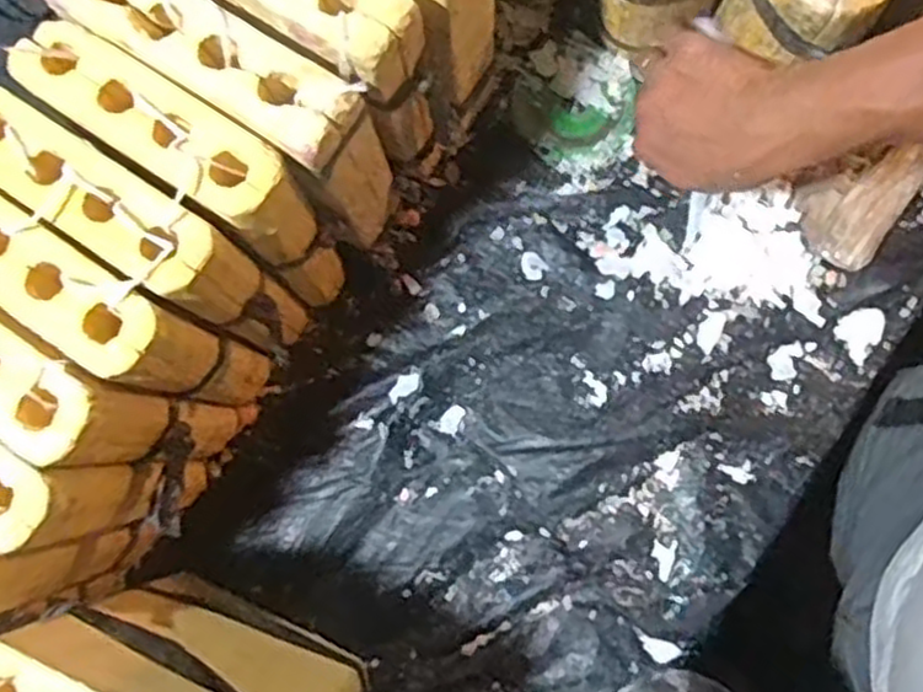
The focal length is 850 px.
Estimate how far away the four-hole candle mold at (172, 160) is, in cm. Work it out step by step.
Edge pixels: (21, 39), (342, 283)
Actual size ≈ 25.4 cm
Apparent size = sqrt((342 - 21)^2 + (283 - 39)^2) = 403 px
Distance from the camera = focal length * actual size / apparent size = 850 * 25.4 / 403 = 53.6 cm
